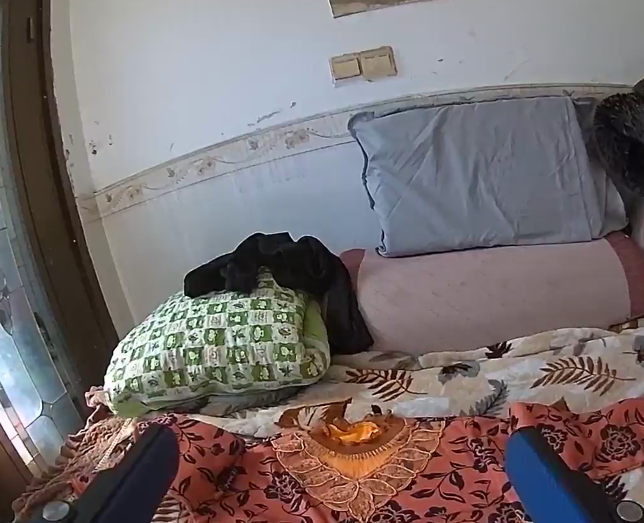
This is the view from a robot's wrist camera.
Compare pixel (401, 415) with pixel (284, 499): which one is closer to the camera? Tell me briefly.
Going with pixel (284, 499).

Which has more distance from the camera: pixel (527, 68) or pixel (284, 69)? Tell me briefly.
Pixel (284, 69) sits farther back.

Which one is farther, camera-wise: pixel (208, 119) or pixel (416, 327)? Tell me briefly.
That would be pixel (208, 119).

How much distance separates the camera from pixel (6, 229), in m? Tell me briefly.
It's 0.906 m away.

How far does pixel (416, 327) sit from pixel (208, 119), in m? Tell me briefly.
About 0.846 m, straight-line.

